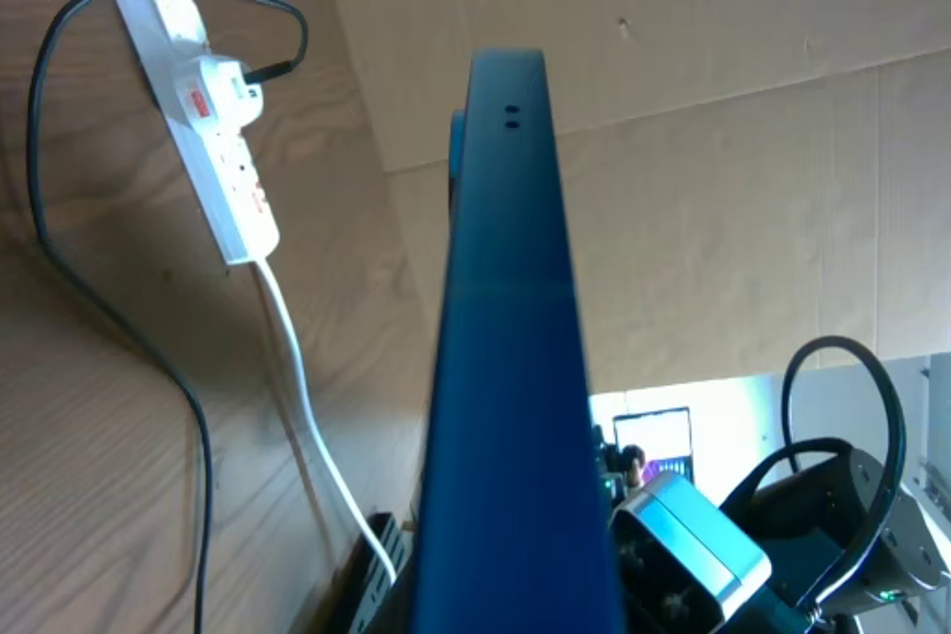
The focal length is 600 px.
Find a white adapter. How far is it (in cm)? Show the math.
Location: (210, 102)
Edges: (174, 136), (263, 99)
Apparent size = √((263 − 174)² + (136 − 99)²) = 96 px
Real size ≈ 7.0 cm
Depth = focal length × real size ÷ apparent size = 600 × 7.0 ÷ 96 = 43.8 cm
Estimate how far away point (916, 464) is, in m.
3.329
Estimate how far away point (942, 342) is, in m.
0.824
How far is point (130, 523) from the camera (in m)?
0.357
